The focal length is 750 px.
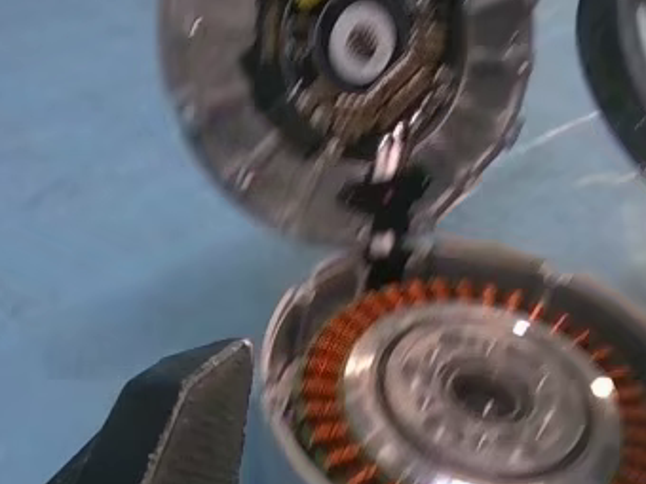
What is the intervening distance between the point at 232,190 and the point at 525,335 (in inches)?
2.85

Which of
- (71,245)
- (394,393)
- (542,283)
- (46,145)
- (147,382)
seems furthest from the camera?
(46,145)

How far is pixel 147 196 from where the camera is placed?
242mm

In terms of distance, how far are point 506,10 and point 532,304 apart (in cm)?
7.0

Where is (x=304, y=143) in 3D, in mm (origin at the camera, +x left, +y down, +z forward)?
(3, -21, 169)

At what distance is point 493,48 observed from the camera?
182mm

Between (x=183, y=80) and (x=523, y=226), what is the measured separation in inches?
5.60

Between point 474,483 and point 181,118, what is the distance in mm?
90

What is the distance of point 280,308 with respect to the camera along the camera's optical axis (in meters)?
0.16

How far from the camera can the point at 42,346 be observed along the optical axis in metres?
0.19

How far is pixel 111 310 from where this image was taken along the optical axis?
199 millimetres

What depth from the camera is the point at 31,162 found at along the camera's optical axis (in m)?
0.25

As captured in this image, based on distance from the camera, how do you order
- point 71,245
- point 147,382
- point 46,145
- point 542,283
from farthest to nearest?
point 46,145 > point 71,245 > point 542,283 > point 147,382

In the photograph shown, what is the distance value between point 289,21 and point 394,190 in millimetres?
44

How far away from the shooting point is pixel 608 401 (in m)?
0.15

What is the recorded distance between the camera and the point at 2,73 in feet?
0.99

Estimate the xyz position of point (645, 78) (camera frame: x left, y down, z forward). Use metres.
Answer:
(-0.064, -0.032, 0.148)

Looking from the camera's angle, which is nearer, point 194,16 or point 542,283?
point 194,16

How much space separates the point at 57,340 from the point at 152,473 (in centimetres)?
12.9

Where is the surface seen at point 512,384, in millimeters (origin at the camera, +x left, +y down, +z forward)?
(-40, 30, 154)

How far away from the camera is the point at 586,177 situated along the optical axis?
0.29 metres

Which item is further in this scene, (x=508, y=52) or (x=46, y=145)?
(x=46, y=145)
